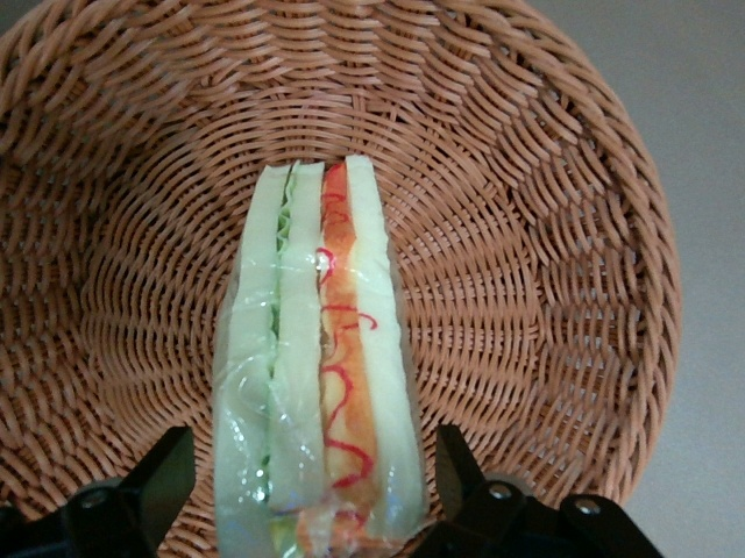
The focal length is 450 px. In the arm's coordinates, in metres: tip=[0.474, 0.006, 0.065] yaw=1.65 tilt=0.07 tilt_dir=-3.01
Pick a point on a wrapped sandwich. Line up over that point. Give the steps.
Wrapped sandwich: pixel (320, 384)
Spot straight below the gripper: (342, 429)
Offset right in the image ≈ -0.003 m
Offset up in the image ≈ 0.030 m
Image right, in the arm's axes = (cos(yaw), sin(yaw)) = (cos(1.65), sin(1.65)) = (-0.079, 0.997)
Image up, in the arm's axes = (-sin(yaw), cos(yaw)) = (-0.997, -0.079)
Move = offset right * image right + offset up * image up = -0.003 * (-0.079, 0.997) + 0.030 * (-0.997, -0.079) = (-0.030, -0.005) m
Goal = tip + move = (0.474, 0.006) + (-0.030, -0.005) = (0.444, 0.001) m
Length of the move = sqrt((-0.030)^2 + (-0.005)^2) = 0.030 m
Lined up before the move (within 0.02 m)? 0.030 >= 0.02, so no
